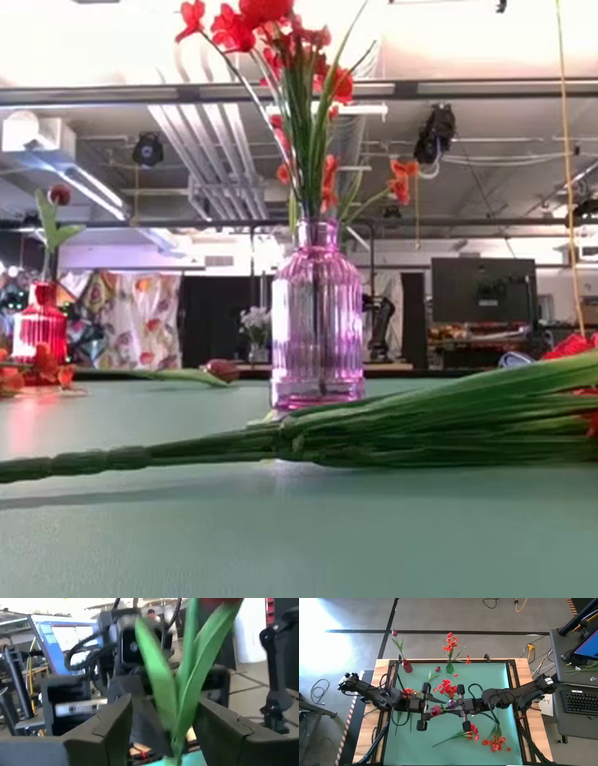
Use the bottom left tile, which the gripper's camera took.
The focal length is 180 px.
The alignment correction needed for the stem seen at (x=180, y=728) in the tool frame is 0.010 meters to the right and 0.012 meters down.
